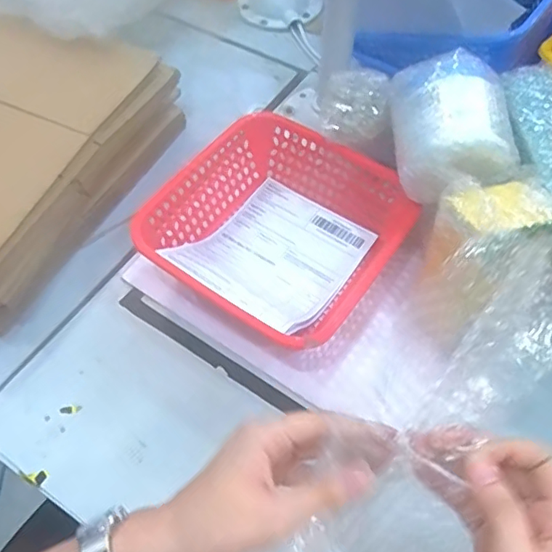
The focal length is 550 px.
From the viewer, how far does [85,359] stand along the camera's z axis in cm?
54.0

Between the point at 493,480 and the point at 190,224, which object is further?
the point at 190,224

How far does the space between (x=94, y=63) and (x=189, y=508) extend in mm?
549

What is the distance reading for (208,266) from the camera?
1.777ft

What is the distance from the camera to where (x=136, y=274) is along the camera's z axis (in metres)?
0.594

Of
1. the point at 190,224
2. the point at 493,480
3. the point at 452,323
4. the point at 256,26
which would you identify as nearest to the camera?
the point at 493,480

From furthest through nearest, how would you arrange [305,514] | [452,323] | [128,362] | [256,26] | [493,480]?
[256,26] → [128,362] → [452,323] → [305,514] → [493,480]

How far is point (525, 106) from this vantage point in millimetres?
525

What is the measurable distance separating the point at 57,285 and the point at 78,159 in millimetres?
134

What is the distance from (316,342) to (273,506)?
18.7 cm

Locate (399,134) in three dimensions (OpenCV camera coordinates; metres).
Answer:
(0.116, -0.134, 0.524)

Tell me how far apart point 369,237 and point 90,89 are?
0.387 metres

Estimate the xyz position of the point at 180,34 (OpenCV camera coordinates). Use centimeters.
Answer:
(-13.7, -34.7, 79.7)

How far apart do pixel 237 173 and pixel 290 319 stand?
20.3cm

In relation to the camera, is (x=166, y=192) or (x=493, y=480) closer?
(x=493, y=480)

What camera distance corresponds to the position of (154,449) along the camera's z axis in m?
0.499

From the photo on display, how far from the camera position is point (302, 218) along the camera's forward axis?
624 millimetres

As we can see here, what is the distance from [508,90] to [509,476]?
1.254 feet

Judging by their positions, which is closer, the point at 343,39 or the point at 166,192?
the point at 166,192

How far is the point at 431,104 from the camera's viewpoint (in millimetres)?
494

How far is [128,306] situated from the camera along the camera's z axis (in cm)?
57.9

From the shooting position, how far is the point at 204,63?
78.2cm

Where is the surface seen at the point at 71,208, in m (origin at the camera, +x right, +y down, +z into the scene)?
(-0.209, -0.069, 0.567)
